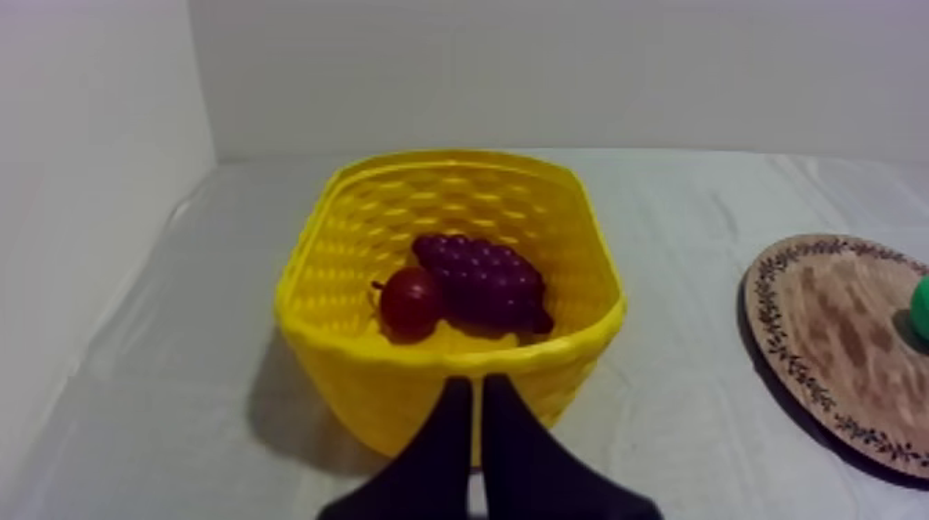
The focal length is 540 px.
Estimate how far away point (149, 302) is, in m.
0.461
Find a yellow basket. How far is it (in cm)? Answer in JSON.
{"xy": [347, 277], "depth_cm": 39.3}
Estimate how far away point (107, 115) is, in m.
0.434
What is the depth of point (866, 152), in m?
0.677
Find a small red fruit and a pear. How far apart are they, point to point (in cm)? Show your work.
Small red fruit: pixel (412, 300), depth ≈ 38.2 cm
Pear: pixel (921, 311), depth ≈ 34.9 cm
Offset in the image plane ≈ 44.8 cm
Depth offset = 38.2 - 34.9 = 3.3 cm
Straight-line distance = √(offset in the image plane² + depth offset²) = √(44.8² + 3.3²) = 44.9 cm
